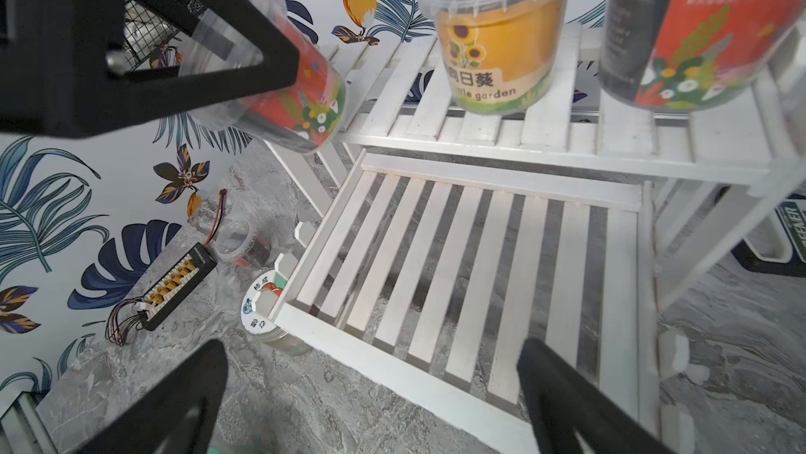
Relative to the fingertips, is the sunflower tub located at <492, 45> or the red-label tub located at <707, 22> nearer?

The sunflower tub.

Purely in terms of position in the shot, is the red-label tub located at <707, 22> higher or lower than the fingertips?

Higher.

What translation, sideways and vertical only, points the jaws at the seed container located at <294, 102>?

0.045 m to the left; 0.052 m up.

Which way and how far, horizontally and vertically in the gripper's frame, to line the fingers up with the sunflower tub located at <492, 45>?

0.049 m to the right; 0.079 m up.

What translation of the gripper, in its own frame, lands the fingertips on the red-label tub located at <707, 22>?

0.111 m to the right; 0.087 m up; 0.053 m forward.

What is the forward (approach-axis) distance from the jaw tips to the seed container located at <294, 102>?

~0.101 m.

